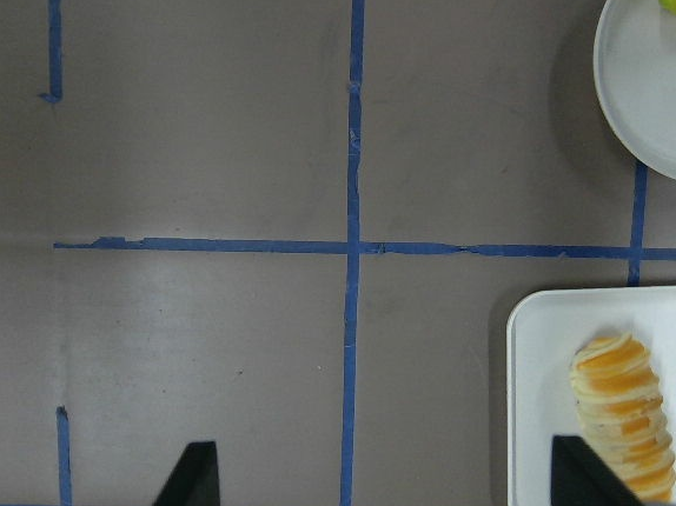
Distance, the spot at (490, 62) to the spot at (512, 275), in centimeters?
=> 17.6 centimeters
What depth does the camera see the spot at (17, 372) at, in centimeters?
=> 47.0 centimeters
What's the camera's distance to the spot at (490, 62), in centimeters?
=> 44.3 centimeters
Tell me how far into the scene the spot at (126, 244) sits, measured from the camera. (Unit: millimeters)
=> 458 millimeters
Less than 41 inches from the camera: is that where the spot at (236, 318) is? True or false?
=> true
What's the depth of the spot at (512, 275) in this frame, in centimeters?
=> 46.2 centimeters
